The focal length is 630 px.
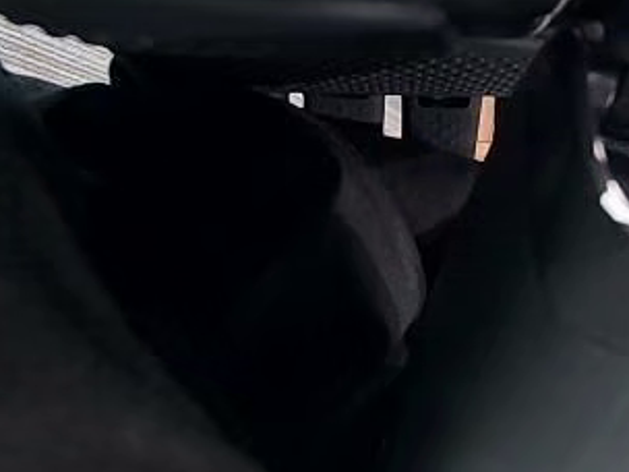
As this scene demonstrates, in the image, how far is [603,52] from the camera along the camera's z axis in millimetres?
60

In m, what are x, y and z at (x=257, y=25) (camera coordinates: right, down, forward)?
(-0.005, -0.021, 0.064)

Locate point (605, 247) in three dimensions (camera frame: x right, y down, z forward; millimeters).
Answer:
(28, 1, 57)

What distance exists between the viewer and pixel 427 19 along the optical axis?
6.2 centimetres

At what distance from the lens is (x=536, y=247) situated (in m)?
0.06

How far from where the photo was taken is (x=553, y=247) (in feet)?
0.20

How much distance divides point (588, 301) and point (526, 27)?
0.03 m

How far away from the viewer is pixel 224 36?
6.7cm

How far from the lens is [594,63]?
6.0cm

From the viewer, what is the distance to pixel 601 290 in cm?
5.9

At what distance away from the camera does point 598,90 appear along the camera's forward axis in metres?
0.06

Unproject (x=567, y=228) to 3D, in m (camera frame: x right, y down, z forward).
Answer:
(0.025, -0.001, 0.060)

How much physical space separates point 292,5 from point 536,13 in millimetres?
26

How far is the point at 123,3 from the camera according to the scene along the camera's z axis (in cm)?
6.3
